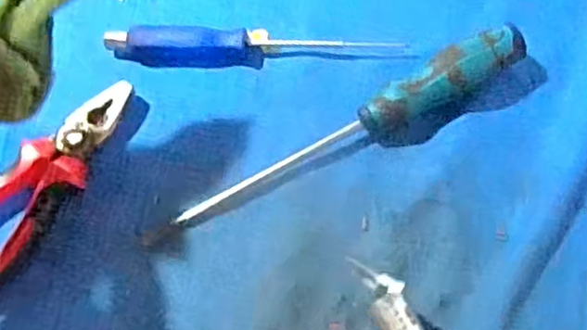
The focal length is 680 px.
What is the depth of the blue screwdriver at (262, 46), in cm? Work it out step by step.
Edges: (105, 46), (408, 46)
Physical span across the line of sight ≈ 19.5 cm
Span in pixels = 408 − 105 = 303 px
Depth = focal length × physical span ÷ span in pixels = 680 × 19.5 ÷ 303 = 43.8 cm
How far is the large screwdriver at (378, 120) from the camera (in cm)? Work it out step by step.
Edges: (155, 248), (512, 27)
Physical span across the line of sight ≈ 24.7 cm
Span in pixels = √((512 − 155)² + (248 − 27)²) = 420 px
Depth = focal length × physical span ÷ span in pixels = 680 × 24.7 ÷ 420 = 40.0 cm
